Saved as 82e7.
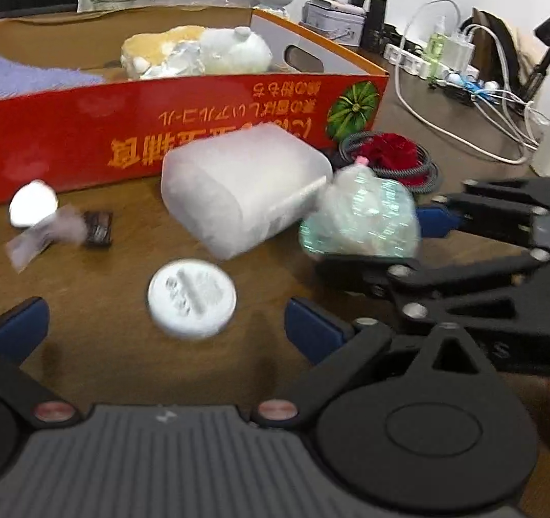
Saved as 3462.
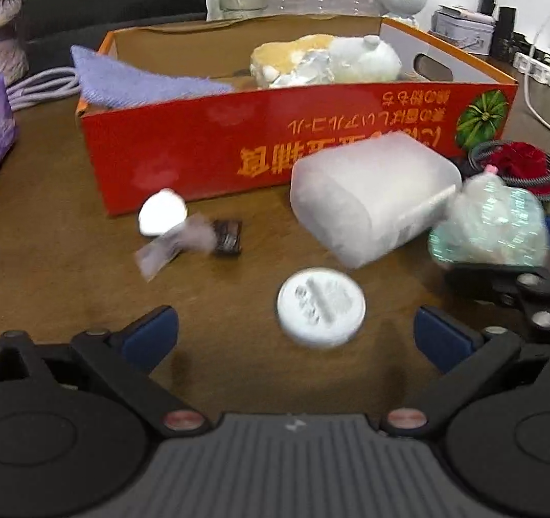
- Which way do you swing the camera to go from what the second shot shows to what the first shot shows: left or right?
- right
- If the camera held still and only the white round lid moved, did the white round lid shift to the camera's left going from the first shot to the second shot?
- no
